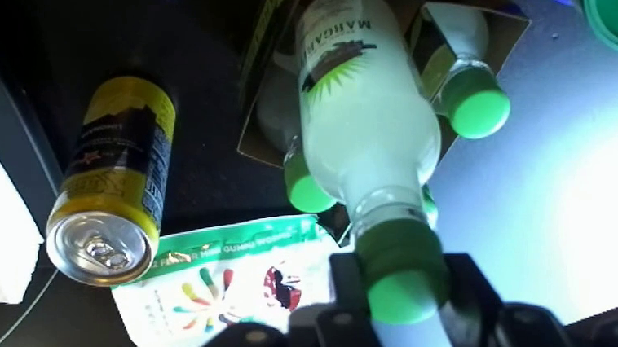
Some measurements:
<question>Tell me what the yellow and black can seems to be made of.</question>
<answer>Metal, likely aluminum</answer>
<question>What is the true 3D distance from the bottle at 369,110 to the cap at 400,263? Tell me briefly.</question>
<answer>Roughly 0.064m in a straight line.</answer>
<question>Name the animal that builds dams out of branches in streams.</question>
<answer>The beaver</answer>
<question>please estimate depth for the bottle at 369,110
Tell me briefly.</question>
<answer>Approximately 0.201m.</answer>
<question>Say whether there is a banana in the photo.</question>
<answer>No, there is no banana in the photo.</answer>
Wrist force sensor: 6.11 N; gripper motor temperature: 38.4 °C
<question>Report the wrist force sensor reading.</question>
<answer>6.11 N</answer>
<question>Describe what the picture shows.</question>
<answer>A robot gripper is at a green-capped margarita bottle above a carton holding similar bottles, with a yellow and black can and a green and white gummy worms bag nearby.</answer>
